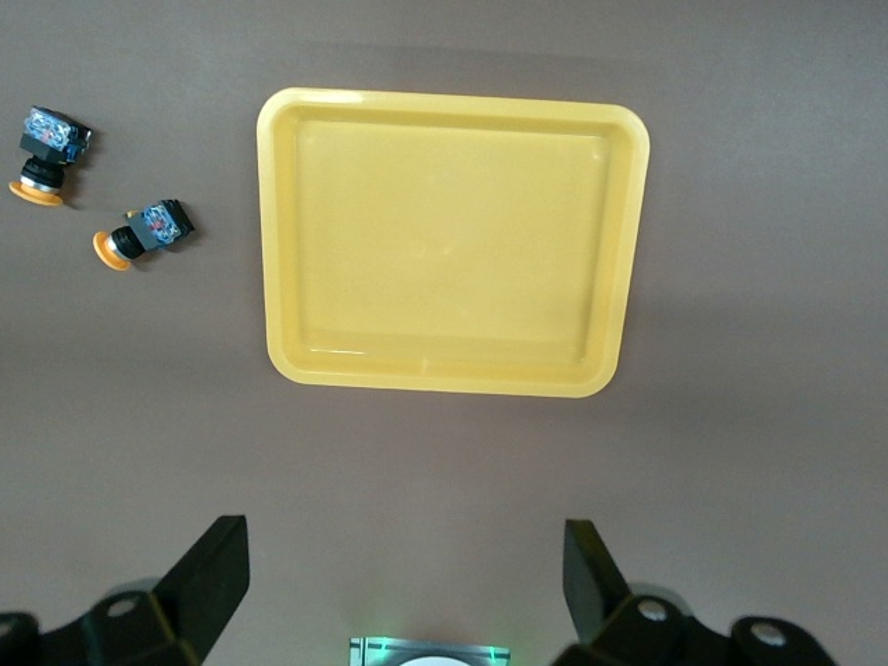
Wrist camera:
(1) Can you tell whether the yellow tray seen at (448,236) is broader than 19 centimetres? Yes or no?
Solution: Yes
